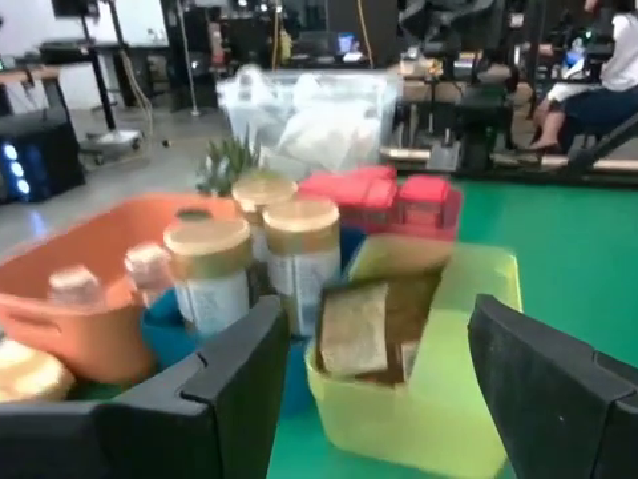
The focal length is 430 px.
Q: Please verify whether the lens is less than 80 centimetres from the spot at pixel (242, 221). Yes or no?
A: yes
Q: Could you estimate how far the spot at pixel (60, 189) is from the camera (cm)? A rough figure will do.
A: 391
Q: From where this photo was taken, how far away is the spot at pixel (301, 270) (cm)? A rough figure will do.
A: 34
Q: What's the distance to the spot at pixel (601, 176) from the camera position (cm)? A rough figure will do.
A: 73
Q: Need to know the nearer one: the spot at pixel (96, 305) or the spot at pixel (48, 190).
A: spot at pixel (96, 305)
